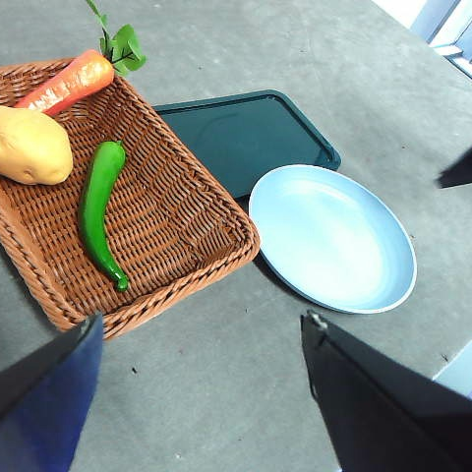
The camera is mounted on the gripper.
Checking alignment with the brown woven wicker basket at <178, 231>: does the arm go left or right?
left
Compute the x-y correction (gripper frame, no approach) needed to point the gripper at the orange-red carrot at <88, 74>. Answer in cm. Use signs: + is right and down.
(-11.4, -6.7)
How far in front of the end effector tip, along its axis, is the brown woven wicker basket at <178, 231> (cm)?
29.9
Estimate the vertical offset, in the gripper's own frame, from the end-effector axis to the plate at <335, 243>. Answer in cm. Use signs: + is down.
11.5
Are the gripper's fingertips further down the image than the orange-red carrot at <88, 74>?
Yes
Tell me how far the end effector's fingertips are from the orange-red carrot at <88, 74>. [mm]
382
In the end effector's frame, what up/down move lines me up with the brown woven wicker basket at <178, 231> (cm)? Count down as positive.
7.8
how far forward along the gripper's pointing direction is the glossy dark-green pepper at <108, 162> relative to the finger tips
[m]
0.309
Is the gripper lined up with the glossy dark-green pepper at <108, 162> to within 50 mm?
No
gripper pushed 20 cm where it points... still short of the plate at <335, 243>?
Yes
